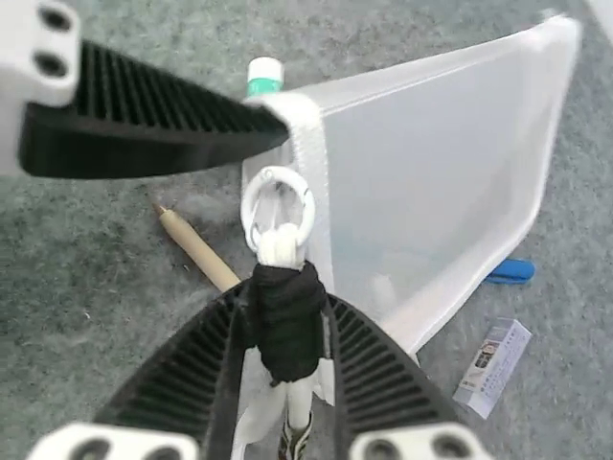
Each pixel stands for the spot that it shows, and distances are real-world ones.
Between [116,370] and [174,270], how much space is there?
5.6cm

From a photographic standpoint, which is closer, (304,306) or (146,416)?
(146,416)

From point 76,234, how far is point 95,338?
0.176 ft

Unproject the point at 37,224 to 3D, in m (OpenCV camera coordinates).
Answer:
(-0.139, -0.003, 0.217)

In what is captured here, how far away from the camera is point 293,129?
5.94 inches

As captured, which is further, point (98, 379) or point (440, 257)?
point (440, 257)

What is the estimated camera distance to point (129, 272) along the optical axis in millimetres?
225

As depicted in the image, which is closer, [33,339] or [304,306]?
[304,306]

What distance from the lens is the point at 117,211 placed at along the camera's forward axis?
0.229 metres

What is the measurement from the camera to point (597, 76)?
0.357 meters

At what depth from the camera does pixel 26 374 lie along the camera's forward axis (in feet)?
0.668

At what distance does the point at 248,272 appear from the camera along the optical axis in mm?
240

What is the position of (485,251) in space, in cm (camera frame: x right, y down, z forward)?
(11.3, 1.4, 28.7)

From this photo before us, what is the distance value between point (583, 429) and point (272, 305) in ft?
0.872

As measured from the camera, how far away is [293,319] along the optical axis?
0.407 ft

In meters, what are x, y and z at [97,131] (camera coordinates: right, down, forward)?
(-0.050, -0.023, 0.099)

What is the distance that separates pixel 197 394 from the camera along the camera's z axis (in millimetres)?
89

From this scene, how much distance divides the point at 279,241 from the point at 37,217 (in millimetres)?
154

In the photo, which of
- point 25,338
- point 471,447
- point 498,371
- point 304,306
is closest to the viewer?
point 471,447

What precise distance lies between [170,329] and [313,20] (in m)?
0.215

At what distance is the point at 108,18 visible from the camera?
0.247 meters

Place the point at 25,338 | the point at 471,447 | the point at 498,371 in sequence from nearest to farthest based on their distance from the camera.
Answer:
the point at 471,447, the point at 25,338, the point at 498,371

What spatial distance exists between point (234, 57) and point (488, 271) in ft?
0.691
